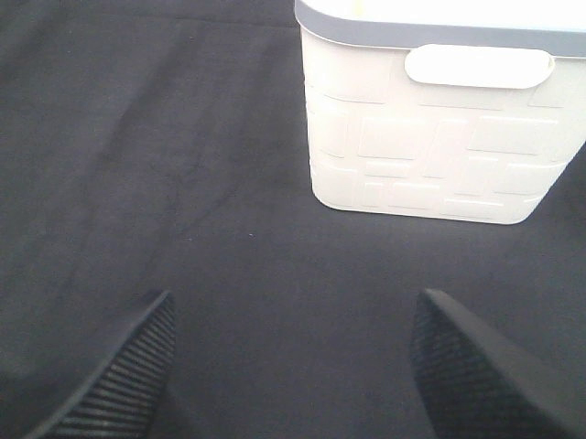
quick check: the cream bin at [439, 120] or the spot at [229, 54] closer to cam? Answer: The cream bin at [439, 120] is nearer.
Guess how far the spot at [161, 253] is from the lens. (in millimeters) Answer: Looks like 424 millimeters.
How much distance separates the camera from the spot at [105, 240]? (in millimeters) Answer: It's roughly 433 millimeters from the lens.
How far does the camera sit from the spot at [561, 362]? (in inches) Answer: 14.1 inches or so.
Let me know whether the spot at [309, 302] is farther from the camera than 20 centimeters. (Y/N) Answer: Y
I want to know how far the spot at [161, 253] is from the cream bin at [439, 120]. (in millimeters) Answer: It's about 267 millimeters.
